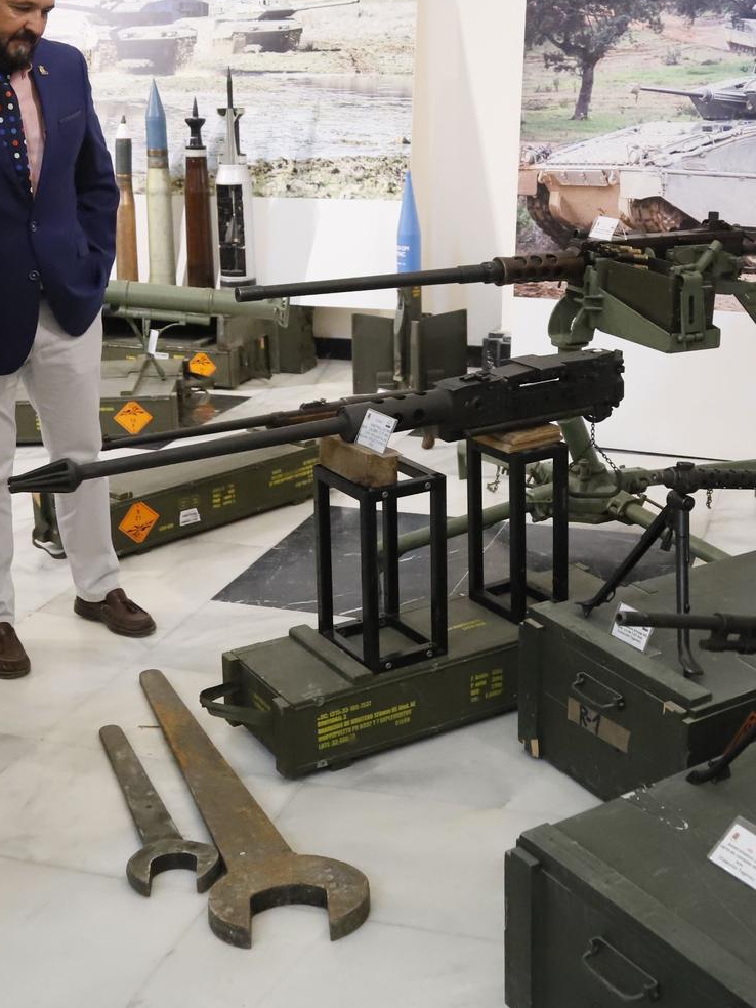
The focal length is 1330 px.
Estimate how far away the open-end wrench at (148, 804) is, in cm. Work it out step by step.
Opposite edges: (100, 729), (217, 879)
Real size parallel to the image plane ≈ 38.7 cm
Size in the image = √((217 - 100)² + (879 - 729)²) = 190 px
Distance = focal length · real size / size in the image = 1330 · 38.7 / 190 = 270.9 cm
